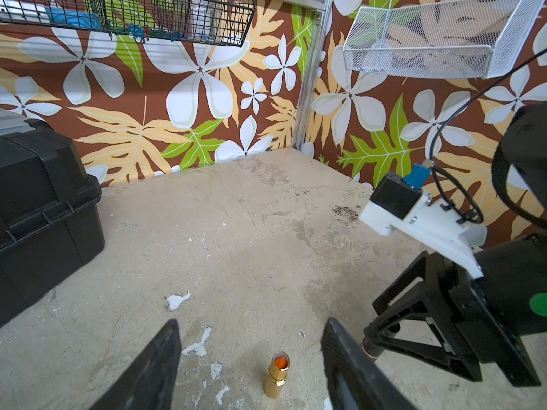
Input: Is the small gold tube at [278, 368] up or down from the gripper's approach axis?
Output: Shift down.
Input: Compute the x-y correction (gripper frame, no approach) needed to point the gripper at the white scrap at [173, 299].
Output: Move the gripper 110 mm to the left and 164 mm down.
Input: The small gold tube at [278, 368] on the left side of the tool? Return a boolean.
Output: false
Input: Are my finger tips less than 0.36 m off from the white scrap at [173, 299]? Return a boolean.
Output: true
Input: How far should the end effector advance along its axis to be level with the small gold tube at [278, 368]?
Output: Looks like 63 mm.
